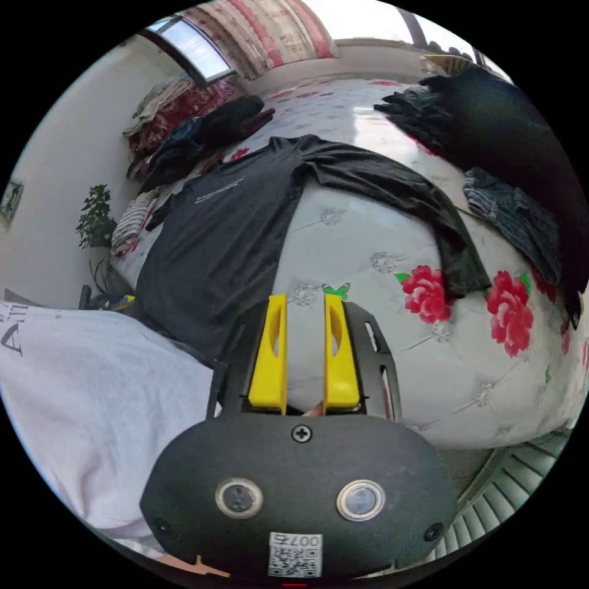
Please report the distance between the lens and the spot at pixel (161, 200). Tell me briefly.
That's 0.861m.

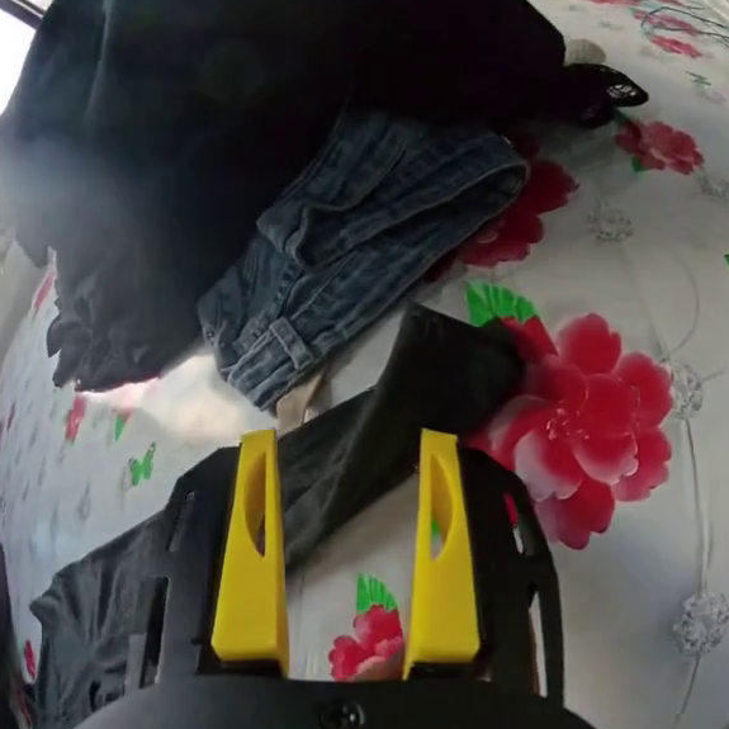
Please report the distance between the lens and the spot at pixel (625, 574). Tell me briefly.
That's 0.180m.

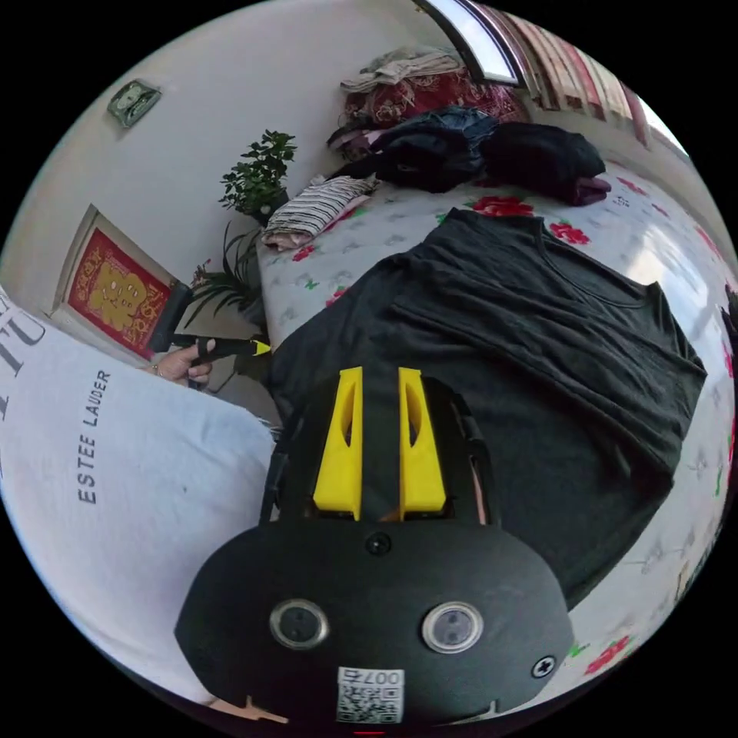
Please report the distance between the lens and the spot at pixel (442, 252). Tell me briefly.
That's 0.455m.

